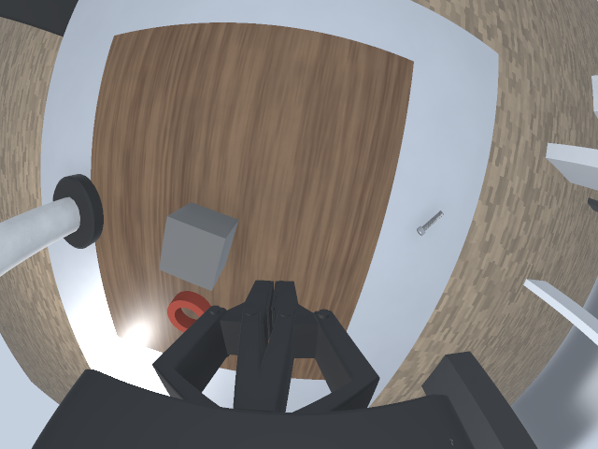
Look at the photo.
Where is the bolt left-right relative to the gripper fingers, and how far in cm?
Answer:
14.9 centimeters to the right
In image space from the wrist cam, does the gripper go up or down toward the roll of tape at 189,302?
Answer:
down
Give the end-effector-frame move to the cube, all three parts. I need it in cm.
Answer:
6.4 centimeters to the left, 0.7 centimeters up and 5.5 centimeters forward
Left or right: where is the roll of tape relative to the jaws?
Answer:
left
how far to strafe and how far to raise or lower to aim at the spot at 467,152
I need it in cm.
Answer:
19.9 centimeters to the right and 8.7 centimeters up
